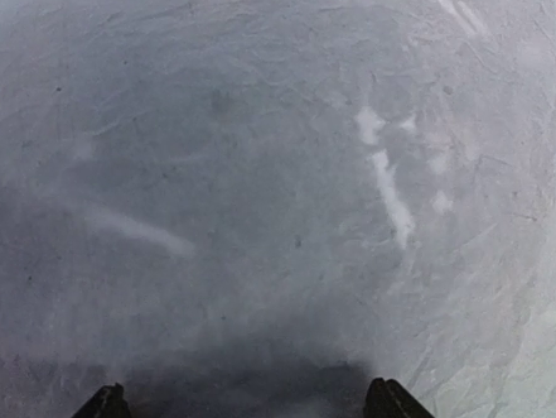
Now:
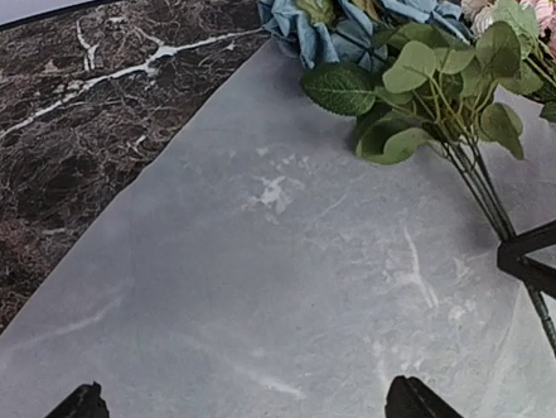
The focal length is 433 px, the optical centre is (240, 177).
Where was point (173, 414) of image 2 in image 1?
out of view
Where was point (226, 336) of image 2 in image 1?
[21, 127]
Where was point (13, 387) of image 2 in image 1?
out of view
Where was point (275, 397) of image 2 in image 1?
[123, 252]
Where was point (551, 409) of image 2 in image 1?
out of view
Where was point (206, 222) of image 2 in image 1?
out of view
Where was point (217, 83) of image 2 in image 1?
out of view
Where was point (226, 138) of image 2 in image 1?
out of view
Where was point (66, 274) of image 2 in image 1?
out of view
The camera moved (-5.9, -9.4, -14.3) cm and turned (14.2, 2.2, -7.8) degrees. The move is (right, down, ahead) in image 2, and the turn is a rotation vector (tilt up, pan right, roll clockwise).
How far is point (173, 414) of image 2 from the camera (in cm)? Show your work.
In image 1: out of view, so can't triangulate
Depth by eye: about 23.2 cm
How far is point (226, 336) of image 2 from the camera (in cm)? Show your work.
In image 1: (21, 127)
Lens distortion: too large to triangulate
Depth by eye: about 25.8 cm
